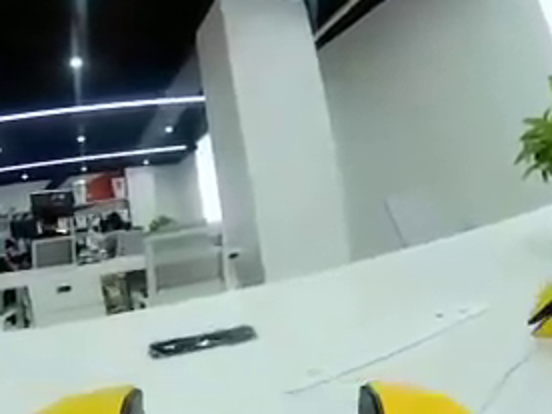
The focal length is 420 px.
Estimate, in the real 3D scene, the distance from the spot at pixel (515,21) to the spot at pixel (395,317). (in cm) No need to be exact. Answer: 252
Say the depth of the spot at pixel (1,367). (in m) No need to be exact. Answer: 0.52
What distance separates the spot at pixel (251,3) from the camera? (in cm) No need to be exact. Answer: 284
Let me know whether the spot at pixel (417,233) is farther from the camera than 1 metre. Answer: Yes
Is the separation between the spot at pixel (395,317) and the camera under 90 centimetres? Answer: Yes
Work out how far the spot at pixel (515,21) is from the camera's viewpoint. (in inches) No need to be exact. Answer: 86
